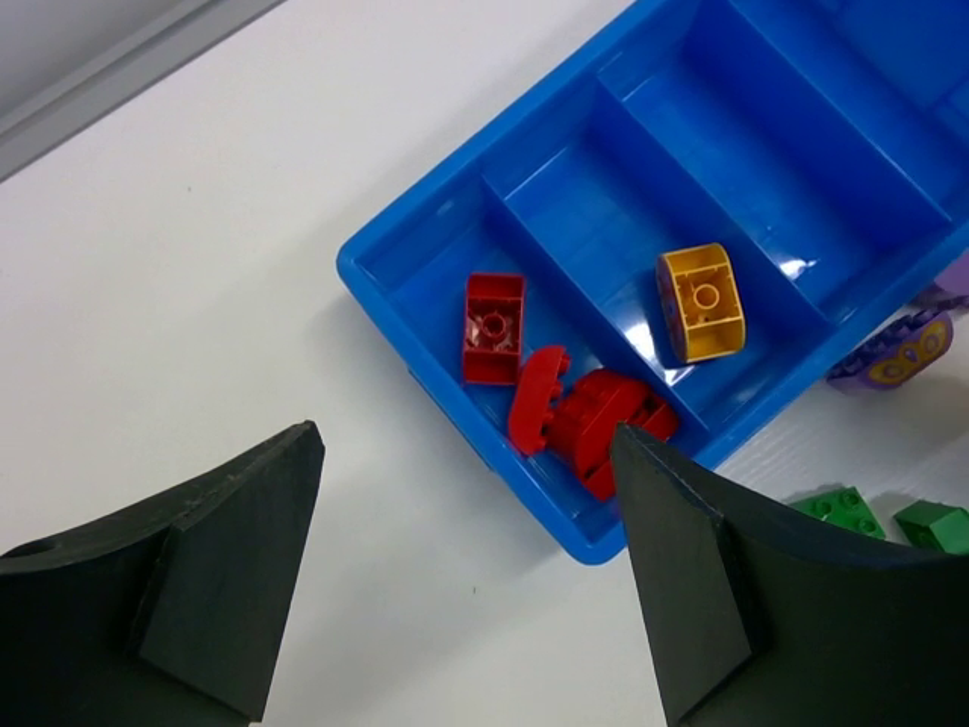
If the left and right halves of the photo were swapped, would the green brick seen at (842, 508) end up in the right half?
No.
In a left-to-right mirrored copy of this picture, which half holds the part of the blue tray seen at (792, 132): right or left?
Left.
